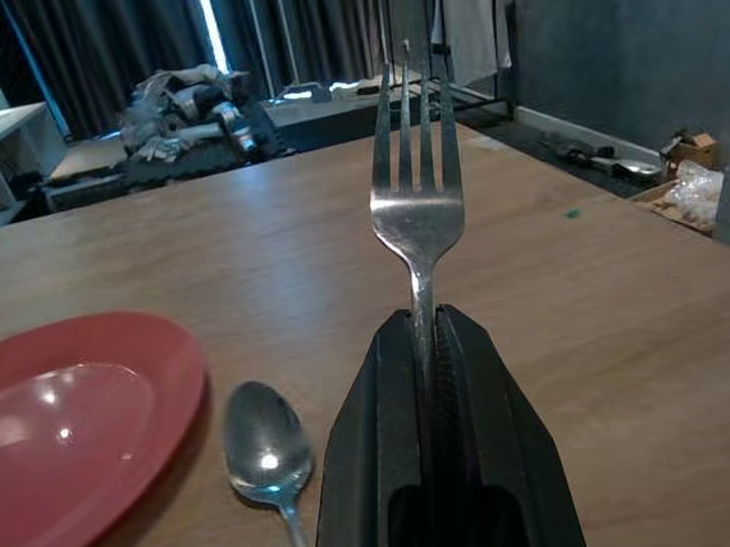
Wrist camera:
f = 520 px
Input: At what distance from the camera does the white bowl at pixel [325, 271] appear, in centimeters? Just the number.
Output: Not in the image.
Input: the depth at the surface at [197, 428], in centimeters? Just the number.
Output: 26.7
